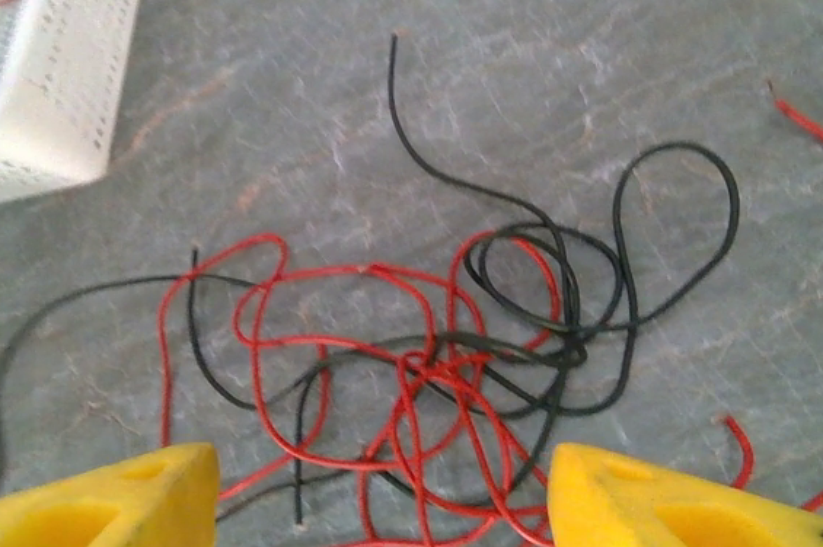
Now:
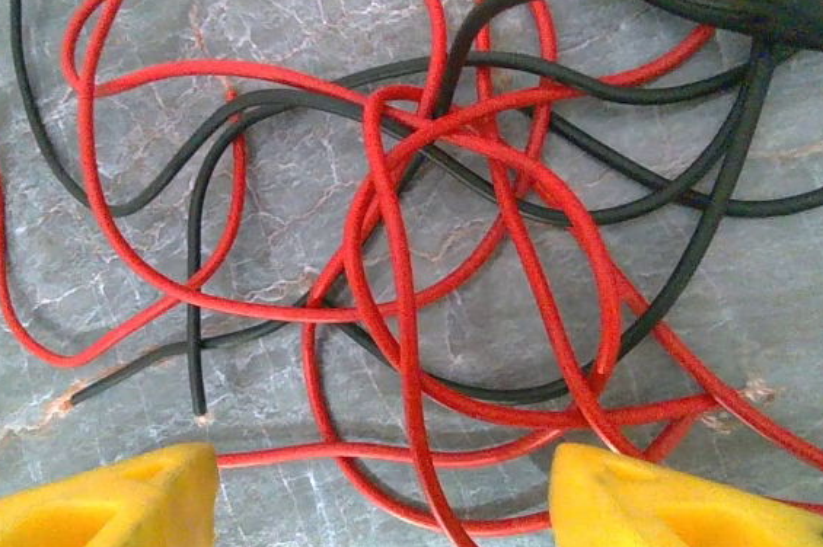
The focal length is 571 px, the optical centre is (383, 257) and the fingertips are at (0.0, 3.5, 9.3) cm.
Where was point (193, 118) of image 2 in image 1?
[297, 357]
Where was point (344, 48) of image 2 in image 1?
[382, 325]
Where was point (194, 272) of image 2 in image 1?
[298, 440]
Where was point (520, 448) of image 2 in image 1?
[474, 534]
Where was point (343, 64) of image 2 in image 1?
[381, 333]
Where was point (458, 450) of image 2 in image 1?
[442, 541]
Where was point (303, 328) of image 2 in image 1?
[358, 474]
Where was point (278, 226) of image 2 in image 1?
[344, 417]
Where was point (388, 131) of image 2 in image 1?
[407, 372]
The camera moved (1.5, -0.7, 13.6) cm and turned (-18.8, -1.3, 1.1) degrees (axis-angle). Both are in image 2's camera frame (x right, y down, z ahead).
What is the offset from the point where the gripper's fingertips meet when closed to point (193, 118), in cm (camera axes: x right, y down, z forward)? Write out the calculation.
Match in image 1: (297, 357)
Lens distortion: small
Without the rotation = (297, 357) rotated by (18.8, 1.3, -1.1) degrees = (311, 169)
Disparity in x = 311 - 193 = 118 px
Pixels from centre = 311 - 383 = -72 px
Depth = (focal length · move right - pixels from centre · move ahead) / disparity = (571 · 1.5 - (-72) · 13.6) / 118 = (856.5 - (-979.2)) / 118 = 1835.7 / 118 = 15.6 cm
Right of the camera = (x - centre x) · depth / focal length = (193 - 383) · 15.6 / 571 = -5.2 cm
Down from the camera = (y - centre y) · depth / focal length = (118 - 257) · 15.6 / 571 = -3.8 cm
From the fingertips = (right, down, depth) - fingertips = (-5.2, -3.8, 15.6) - (0.0, 3.5, 9.3) = (-5.2, -7.3, 6.3) cm
Between the fingers? no
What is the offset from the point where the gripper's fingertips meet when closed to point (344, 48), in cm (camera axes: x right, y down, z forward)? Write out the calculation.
Match in image 1: (382, 325)
Lens distortion: small
Without the rotation = (382, 325) rotated by (18.8, 1.3, -1.1) degrees = (395, 135)
Disparity in y = 135 - 48 = 87 px
Pixels from centre = 135 - 257 = -122 px
Depth = (focal length · move down - pixels from centre · move ahead) / disparity = (571 · (-0.7) - (-122) · 13.6) / 87 = (-399.7 - (-1659.2)) / 87 = 1259.5 / 87 = 14.5 cm
Right of the camera = (x - centre x) · depth / focal length = (344 - 383) · 14.5 / 571 = -1.0 cm
Down from the camera = (y - centre y) · depth / focal length = (48 - 257) · 14.5 / 571 = -5.3 cm
From the fingertips = (right, down, depth) - fingertips = (-1.0, -5.3, 14.5) - (0.0, 3.5, 9.3) = (-1.0, -8.8, 5.2) cm
Between the fingers? no
